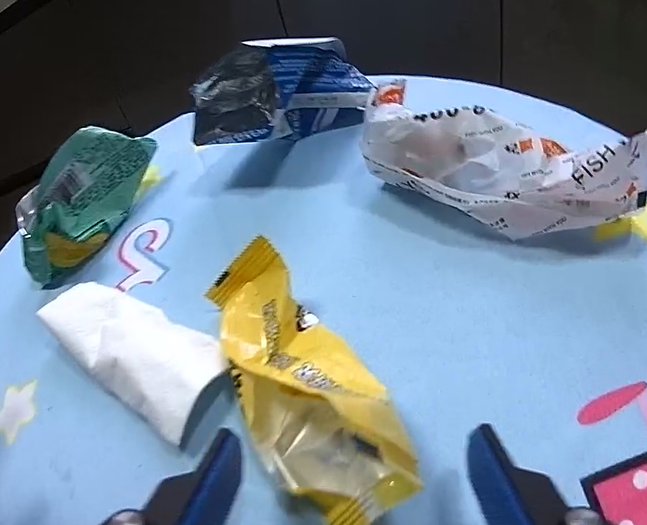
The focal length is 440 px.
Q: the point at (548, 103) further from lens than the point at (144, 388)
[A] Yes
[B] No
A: A
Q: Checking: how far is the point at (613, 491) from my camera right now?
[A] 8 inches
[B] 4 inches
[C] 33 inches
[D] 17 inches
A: B
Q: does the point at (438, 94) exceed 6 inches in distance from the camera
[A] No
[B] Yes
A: B
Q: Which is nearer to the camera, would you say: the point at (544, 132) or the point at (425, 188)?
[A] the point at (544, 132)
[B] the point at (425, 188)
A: B
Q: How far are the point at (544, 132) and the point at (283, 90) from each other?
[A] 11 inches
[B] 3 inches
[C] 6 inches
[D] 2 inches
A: C
